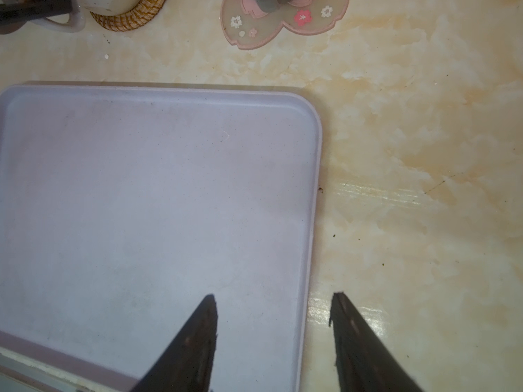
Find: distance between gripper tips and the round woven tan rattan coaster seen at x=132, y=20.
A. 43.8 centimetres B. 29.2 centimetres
B
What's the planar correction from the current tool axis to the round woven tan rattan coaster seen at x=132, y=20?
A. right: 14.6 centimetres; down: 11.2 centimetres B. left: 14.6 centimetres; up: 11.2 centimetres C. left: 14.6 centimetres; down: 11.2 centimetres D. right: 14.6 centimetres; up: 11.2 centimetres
B
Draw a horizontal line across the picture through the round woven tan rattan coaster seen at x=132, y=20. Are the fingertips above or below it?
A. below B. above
A
